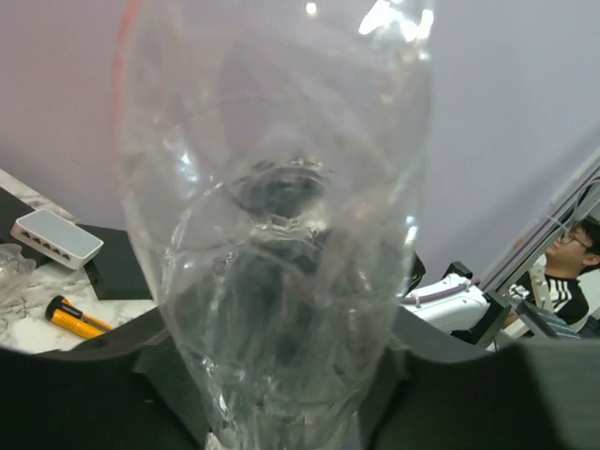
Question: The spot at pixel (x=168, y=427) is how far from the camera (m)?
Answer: About 0.08 meters from the camera.

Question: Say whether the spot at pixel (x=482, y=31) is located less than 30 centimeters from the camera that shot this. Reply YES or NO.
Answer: NO.

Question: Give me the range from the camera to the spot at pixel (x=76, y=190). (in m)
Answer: Depth: 0.70 meters.

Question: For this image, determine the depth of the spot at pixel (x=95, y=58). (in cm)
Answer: It's about 63 centimeters away.

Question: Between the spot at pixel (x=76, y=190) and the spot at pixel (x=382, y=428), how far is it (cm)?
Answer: Just about 77 centimeters.

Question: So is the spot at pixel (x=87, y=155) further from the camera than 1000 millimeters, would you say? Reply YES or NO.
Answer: NO.

